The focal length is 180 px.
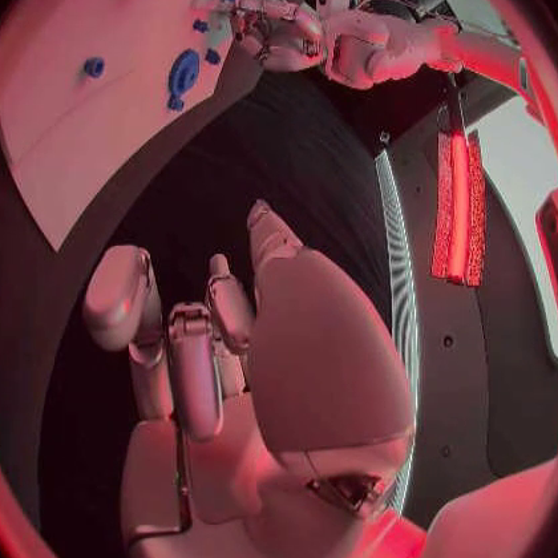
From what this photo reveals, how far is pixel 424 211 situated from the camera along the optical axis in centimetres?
141.1

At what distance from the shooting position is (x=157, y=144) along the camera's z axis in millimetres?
248

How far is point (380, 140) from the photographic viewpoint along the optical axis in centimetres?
220.1

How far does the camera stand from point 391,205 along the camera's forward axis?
1817 millimetres

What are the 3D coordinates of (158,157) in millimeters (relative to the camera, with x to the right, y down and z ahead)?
(-237, -197, 278)

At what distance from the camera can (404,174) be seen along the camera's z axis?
1771mm

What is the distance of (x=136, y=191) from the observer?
0.260 meters

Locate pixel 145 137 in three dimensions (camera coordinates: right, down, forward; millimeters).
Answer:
(-201, -176, 196)

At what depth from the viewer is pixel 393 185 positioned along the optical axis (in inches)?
74.30

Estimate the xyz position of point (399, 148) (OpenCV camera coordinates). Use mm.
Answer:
(1706, -1486, 1966)

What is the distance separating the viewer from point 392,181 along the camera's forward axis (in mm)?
1920

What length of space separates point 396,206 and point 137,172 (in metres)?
2.250

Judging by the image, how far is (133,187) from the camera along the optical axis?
0.245m
